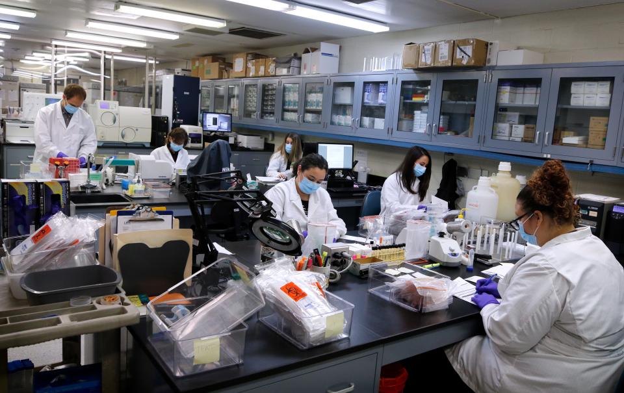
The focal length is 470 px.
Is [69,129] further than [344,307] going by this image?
Yes

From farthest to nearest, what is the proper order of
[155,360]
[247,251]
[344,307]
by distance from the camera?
[247,251]
[344,307]
[155,360]

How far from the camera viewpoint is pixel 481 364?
177 cm

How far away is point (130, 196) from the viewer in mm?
3619

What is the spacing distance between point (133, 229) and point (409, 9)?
11.0 feet

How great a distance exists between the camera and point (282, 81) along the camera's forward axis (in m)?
6.10

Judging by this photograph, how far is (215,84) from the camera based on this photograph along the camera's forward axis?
762 centimetres

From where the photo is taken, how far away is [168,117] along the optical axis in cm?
693

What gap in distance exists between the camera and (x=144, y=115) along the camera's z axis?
625cm

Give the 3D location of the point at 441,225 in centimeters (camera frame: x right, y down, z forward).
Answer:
(72, 16, 261)

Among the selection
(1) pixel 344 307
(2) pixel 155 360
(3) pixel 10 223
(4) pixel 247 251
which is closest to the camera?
(2) pixel 155 360

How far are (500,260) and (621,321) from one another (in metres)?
0.97

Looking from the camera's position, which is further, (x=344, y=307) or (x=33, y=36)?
(x=33, y=36)

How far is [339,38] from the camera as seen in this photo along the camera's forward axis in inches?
232

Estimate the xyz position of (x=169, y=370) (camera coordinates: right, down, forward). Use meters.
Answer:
(-0.38, 0.46, 1.25)

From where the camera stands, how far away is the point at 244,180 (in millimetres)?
2027

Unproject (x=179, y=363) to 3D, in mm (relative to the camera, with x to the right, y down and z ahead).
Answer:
(-354, 447, 1253)

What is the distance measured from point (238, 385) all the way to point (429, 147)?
11.5 ft

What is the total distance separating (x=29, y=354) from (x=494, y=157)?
3.54 m

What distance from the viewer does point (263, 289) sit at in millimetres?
1610

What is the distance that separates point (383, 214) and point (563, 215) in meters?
1.86

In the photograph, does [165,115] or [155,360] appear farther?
[165,115]

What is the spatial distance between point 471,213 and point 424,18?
2.48m
